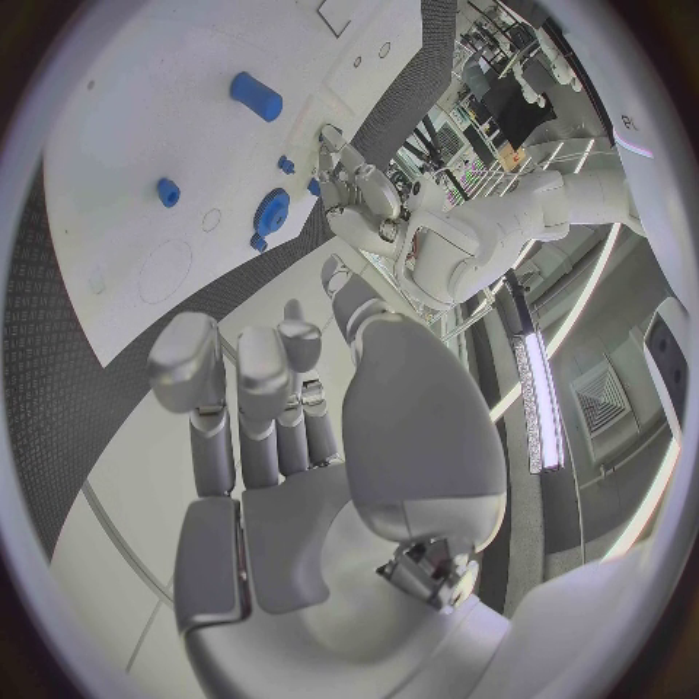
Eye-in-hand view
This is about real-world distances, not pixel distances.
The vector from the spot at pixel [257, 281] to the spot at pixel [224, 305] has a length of 4 inches.
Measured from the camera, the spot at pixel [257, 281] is 16 inches away.
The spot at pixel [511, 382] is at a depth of 76 inches.
